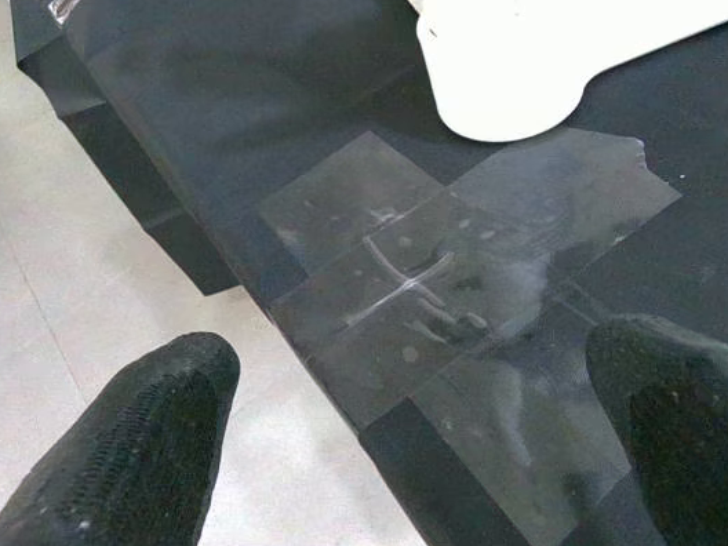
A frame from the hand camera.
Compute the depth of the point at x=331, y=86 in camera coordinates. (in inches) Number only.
11.3

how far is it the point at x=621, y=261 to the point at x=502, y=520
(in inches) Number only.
3.6

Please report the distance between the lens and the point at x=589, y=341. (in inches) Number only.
4.1

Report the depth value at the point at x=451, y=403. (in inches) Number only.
6.6

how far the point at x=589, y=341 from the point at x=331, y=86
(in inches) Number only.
8.7

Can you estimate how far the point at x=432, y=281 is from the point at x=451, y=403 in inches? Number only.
1.9

